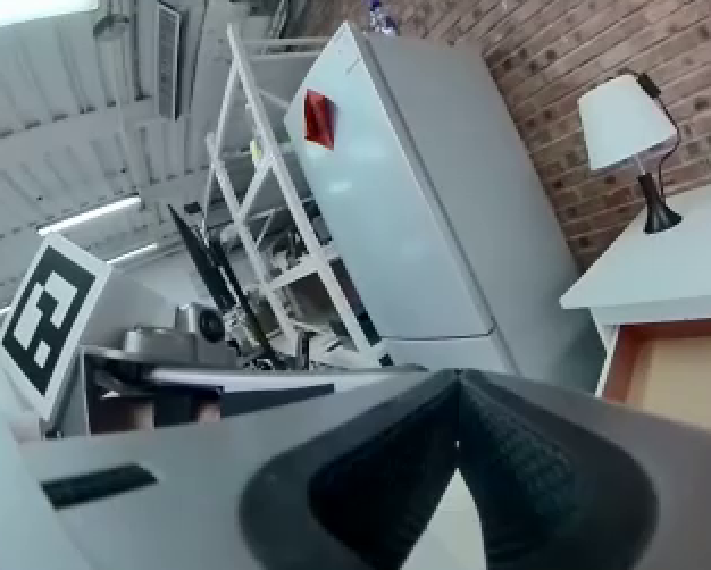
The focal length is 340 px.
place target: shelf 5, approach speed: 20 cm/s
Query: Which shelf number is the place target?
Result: Shelf 5
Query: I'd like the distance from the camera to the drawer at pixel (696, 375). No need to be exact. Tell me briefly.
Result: Approximately 464 millimetres.
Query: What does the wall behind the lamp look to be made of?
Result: Brick
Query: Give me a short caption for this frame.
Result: Tilted wrist view of a workshop room
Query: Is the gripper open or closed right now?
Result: Closed, fingertips touching
